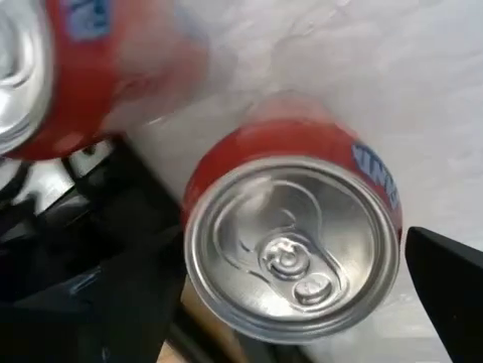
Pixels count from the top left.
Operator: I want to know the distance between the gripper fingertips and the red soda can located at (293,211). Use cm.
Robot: Around 2.5 centimetres.
